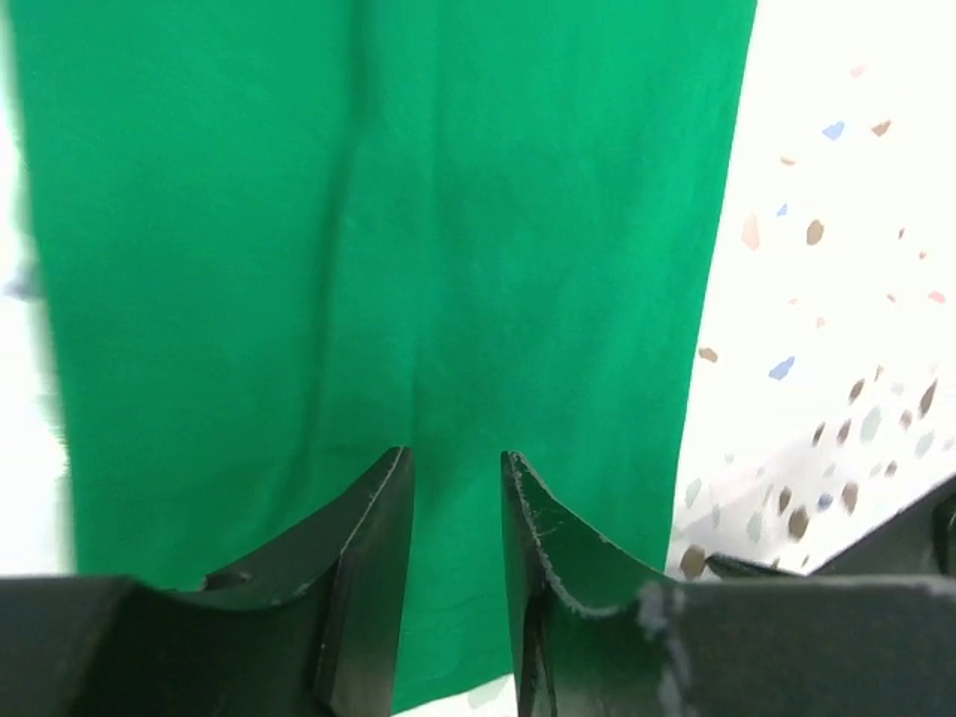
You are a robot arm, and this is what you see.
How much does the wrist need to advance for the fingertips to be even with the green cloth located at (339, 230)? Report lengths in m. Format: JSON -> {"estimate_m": 0.047}
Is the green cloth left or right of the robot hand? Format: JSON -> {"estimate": "left"}
